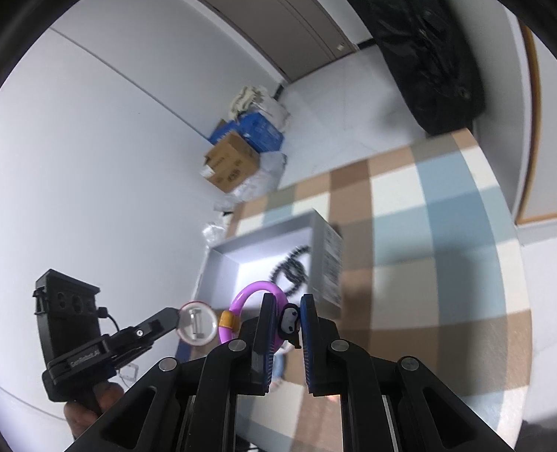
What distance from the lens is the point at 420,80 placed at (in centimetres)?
28.4

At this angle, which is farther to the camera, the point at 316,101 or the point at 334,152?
the point at 316,101

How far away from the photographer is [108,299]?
762 millimetres

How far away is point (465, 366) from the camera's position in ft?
0.341

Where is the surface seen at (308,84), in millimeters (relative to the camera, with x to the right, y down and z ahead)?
(265, -1353, 1860)

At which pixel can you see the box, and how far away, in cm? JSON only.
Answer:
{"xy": [223, 259], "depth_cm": 33.8}

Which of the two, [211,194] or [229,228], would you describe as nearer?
[229,228]

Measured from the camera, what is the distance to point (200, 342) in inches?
7.16

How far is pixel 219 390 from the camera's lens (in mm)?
52

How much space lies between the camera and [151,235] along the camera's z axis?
0.995m

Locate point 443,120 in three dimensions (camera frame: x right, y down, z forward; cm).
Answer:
(30.8, -20.9, 31.8)

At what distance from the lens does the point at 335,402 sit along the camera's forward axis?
0.517ft

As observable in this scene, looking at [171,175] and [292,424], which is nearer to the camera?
[292,424]

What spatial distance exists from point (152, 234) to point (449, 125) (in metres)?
1.183

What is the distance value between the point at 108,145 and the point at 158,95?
1.572 ft

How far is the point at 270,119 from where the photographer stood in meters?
1.429

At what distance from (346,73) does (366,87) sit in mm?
463

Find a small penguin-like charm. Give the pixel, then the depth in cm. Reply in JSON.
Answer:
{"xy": [290, 318], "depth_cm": 10.9}

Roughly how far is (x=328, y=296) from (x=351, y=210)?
11.9 cm
